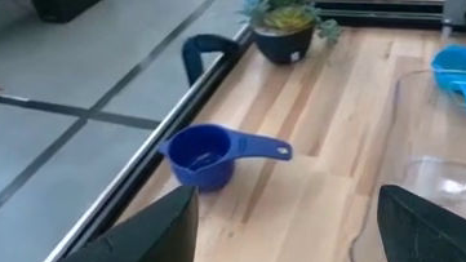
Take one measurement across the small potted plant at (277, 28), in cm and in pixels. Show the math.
Real size ≈ 9.8 cm
Opposite edges: (257, 45), (307, 4)
Size in the image = √((307 - 257)² + (45 - 4)²) = 65 px
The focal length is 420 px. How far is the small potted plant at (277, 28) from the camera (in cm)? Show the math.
Distance from the camera = focal length × real size / size in the image = 420 × 9.8 / 65 = 63.3 cm
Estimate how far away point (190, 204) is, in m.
0.094
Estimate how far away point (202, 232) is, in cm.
42.9
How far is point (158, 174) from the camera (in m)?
0.503
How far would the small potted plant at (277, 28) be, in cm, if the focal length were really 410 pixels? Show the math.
Distance from the camera = focal length × real size / size in the image = 410 × 9.8 / 65 = 61.8 cm
